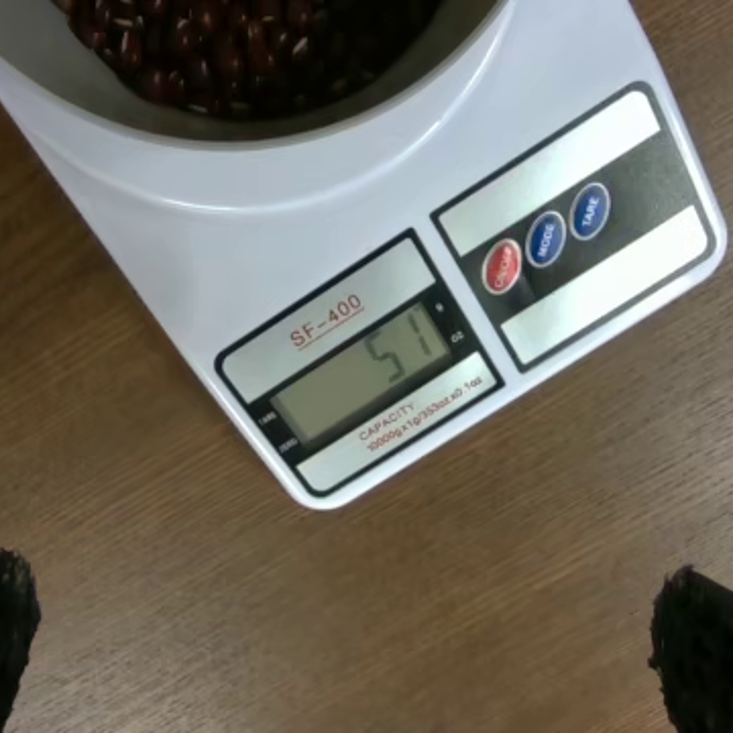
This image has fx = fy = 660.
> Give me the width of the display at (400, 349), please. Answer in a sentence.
From the image, the width of the display at (400, 349) is estimated at 17 mm.
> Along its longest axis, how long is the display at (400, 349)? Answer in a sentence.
Taking its longest dimension, the display at (400, 349) measures about 52 mm.
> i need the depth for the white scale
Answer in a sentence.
As far as I can tell, the white scale is 186 mm from the camera.
